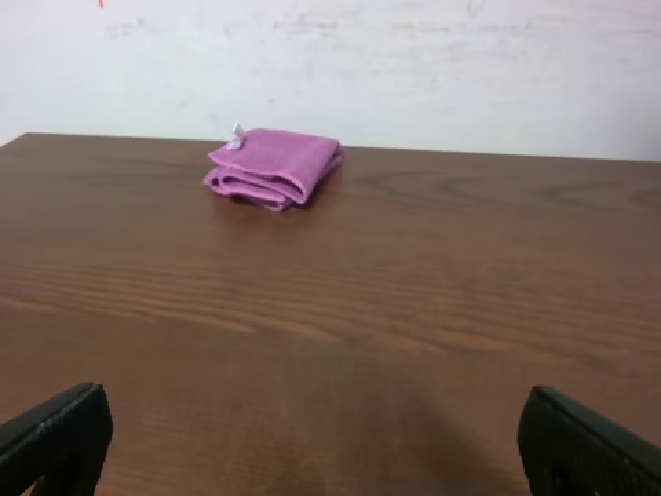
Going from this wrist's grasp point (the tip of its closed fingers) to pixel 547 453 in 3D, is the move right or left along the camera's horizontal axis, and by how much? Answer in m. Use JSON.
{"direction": "right", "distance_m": 0.046}

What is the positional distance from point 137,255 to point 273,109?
0.320 m

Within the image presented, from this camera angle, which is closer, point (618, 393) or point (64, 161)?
point (618, 393)

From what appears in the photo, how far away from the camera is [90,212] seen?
0.468 meters

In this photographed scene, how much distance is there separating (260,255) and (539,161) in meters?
0.383

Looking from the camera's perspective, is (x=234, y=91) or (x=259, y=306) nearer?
(x=259, y=306)

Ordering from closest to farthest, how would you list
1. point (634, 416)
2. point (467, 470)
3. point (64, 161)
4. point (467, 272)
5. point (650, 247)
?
point (467, 470), point (634, 416), point (467, 272), point (650, 247), point (64, 161)

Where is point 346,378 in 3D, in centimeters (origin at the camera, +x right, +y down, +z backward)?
(1.0, 8.6, -29.6)

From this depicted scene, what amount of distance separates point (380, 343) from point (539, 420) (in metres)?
0.233

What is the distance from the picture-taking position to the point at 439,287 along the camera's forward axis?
14.66 inches

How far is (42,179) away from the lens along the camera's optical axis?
1.750ft

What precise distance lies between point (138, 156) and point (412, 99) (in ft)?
1.229

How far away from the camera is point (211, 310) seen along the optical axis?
347 mm

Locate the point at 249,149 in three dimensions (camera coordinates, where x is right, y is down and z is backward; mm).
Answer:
(-90, -109, -493)

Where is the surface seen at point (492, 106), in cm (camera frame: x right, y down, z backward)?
(20.9, -18.3, -58.6)

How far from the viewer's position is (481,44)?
54.9cm

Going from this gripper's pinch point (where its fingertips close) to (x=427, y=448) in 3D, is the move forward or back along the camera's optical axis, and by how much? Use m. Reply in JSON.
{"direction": "forward", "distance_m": 0.161}

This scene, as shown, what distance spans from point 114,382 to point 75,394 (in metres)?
0.235

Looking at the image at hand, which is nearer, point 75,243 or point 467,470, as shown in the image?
point 467,470

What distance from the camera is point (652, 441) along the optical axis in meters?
0.261

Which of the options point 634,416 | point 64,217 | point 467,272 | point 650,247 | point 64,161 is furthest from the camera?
point 64,161

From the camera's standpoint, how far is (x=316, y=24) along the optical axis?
563 mm

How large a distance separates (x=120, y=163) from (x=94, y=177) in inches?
1.67

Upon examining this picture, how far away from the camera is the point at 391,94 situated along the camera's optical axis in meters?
0.596

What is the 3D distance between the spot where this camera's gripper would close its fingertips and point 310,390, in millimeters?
201

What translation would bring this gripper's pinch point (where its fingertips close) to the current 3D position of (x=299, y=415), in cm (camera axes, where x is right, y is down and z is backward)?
(-1.4, 6.8, -17.7)

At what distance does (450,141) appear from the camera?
0.619 m
